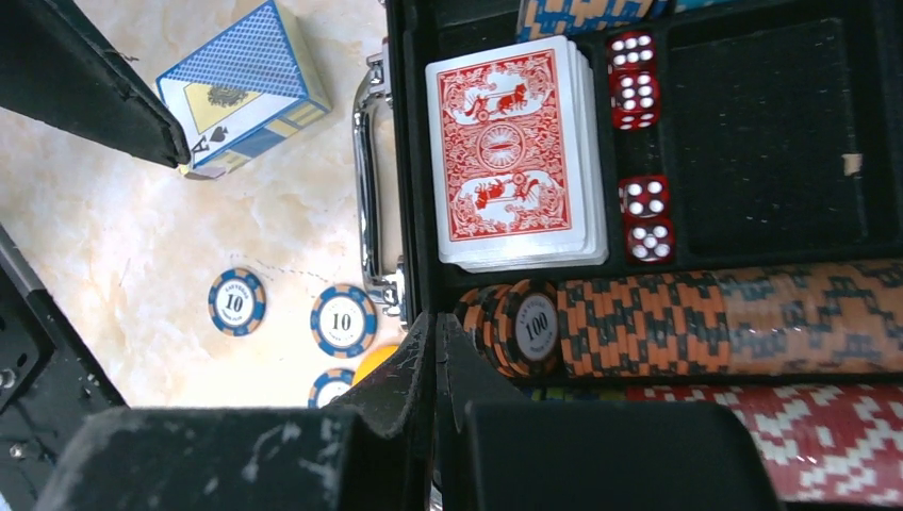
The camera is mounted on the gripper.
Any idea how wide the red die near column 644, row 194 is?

~0.7 inches

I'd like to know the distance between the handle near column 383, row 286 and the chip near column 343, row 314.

~1.9 inches

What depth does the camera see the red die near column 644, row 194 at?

~7.2 inches

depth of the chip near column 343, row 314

~9.9 inches

